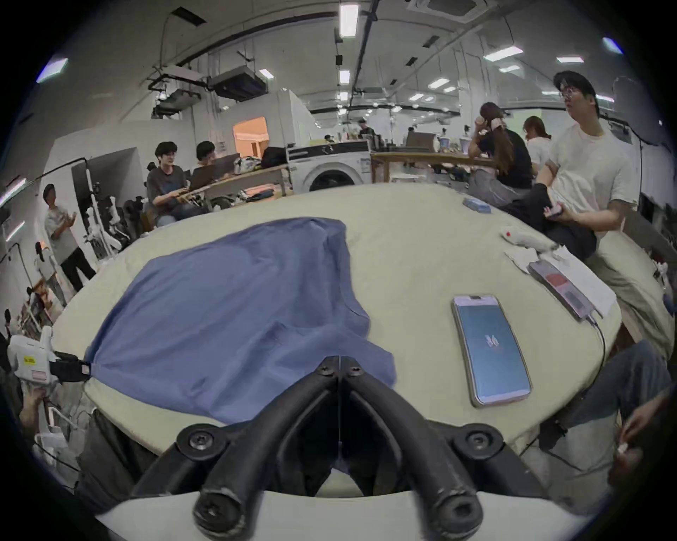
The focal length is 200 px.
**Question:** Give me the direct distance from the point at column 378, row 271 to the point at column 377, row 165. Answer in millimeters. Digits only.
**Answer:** 1299

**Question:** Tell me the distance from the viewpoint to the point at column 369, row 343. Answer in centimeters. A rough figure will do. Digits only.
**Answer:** 20

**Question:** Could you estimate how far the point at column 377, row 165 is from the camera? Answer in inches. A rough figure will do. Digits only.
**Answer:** 53

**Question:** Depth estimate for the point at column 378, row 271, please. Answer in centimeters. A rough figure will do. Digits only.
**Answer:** 32

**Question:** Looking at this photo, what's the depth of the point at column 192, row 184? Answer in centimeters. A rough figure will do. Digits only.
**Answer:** 124

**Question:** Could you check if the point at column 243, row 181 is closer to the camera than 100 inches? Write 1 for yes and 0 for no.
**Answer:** 1

